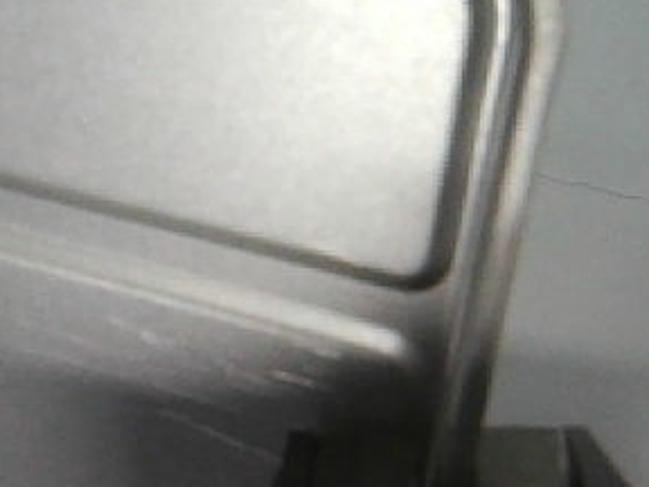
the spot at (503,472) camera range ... 102mm
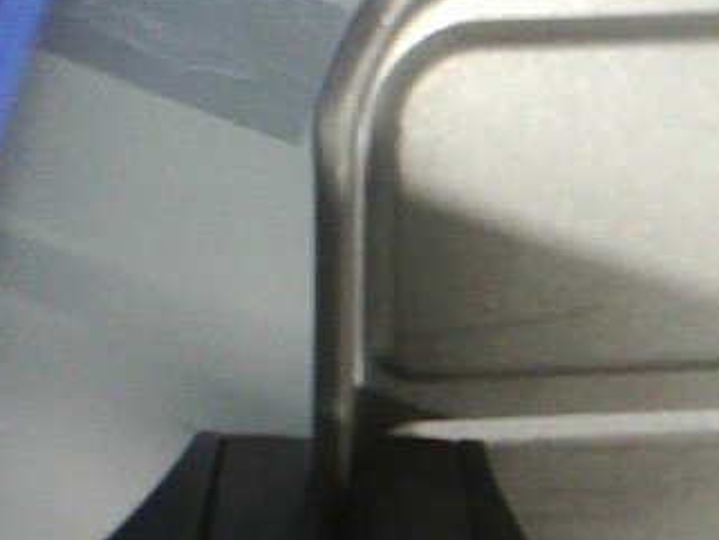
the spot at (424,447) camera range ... 108mm
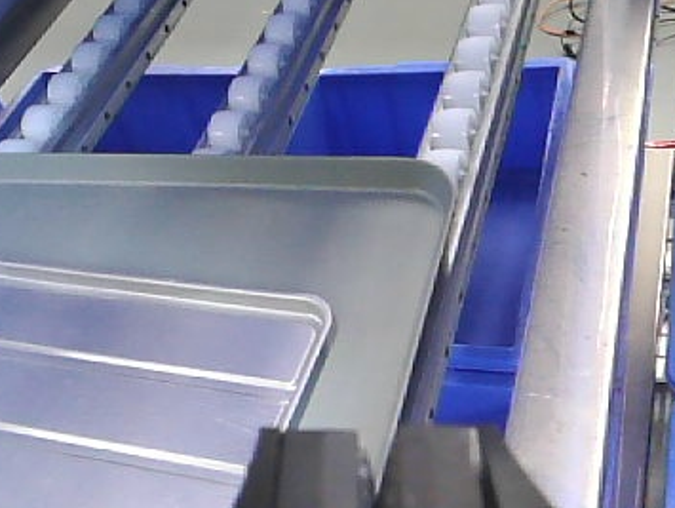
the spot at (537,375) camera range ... 380mm
